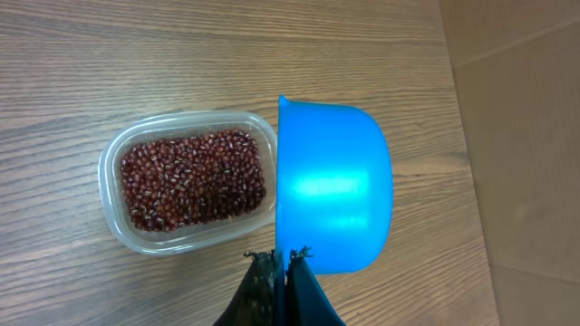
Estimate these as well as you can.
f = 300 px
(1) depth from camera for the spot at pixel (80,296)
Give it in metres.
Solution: Approximately 0.272 metres.
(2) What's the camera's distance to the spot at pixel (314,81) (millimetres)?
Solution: Its depth is about 413 millimetres.
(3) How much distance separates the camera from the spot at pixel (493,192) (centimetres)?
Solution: Depth: 52.9 centimetres.
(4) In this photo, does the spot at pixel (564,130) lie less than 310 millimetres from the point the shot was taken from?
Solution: no
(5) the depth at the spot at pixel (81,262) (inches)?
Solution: It's 10.8 inches away.
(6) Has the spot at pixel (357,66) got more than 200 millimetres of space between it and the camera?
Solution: yes
